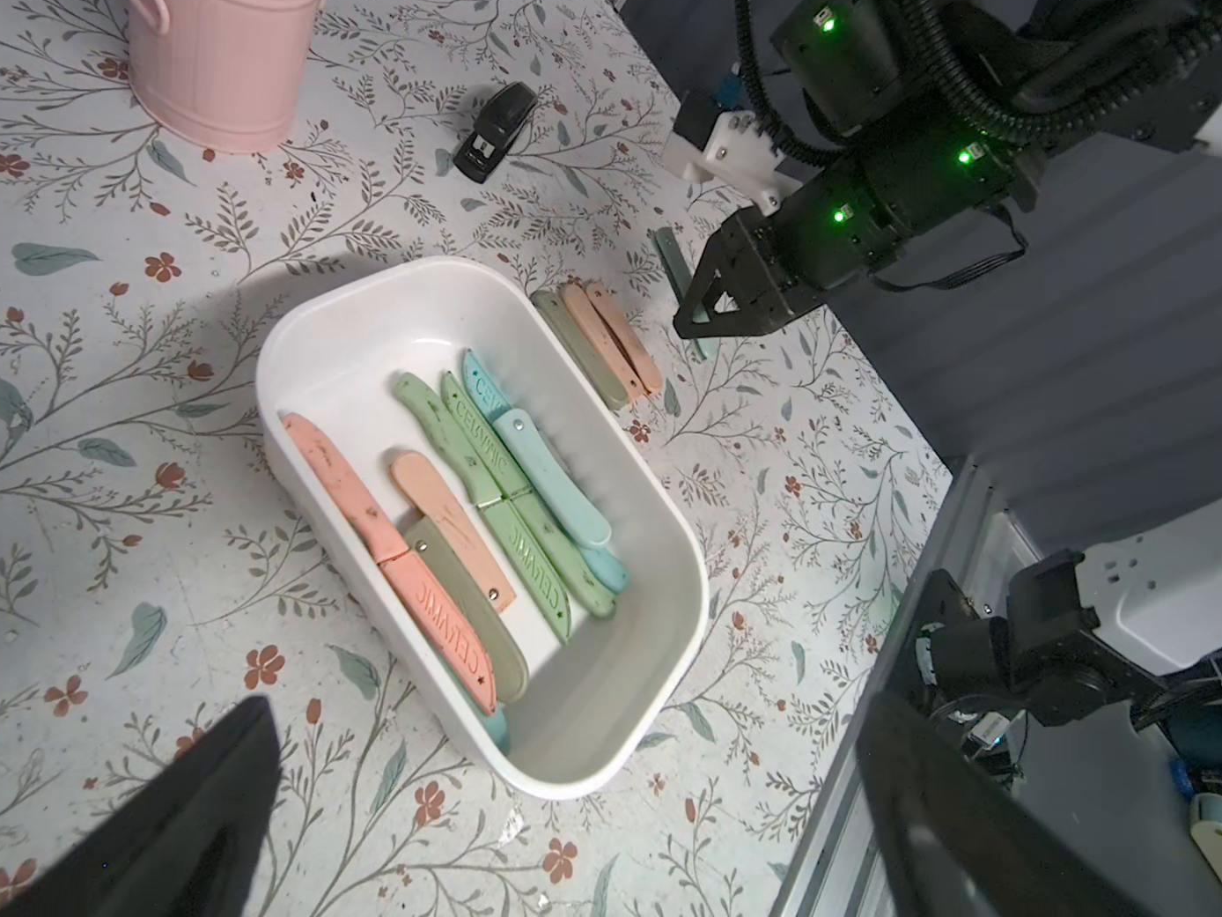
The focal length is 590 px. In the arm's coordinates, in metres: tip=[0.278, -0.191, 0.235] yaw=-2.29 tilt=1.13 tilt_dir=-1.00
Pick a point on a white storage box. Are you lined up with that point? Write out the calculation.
White storage box: at (428, 309)
Where the gripper would land if lowered straight down: (306, 776)
Offset right in the picture: about 0.013 m
Offset up in the picture: about 0.225 m
Picture right, in the arm's axes = (cos(yaw), sin(yaw)) = (cos(-2.29), sin(-2.29)) = (-0.659, -0.752)
Picture up, in the arm's axes = (-sin(yaw), cos(yaw)) = (0.752, -0.659)
Move = offset right * picture right + offset up * picture up = 0.013 * (-0.659, -0.752) + 0.225 * (0.752, -0.659) = (0.161, -0.158) m
Target = tip + move = (0.278, -0.191) + (0.161, -0.158) = (0.439, -0.349) m
Distance to move = sqrt(0.161^2 + (-0.158)^2) = 0.226 m
Lined up (within 0.02 m)? 0.226 >= 0.02, so no
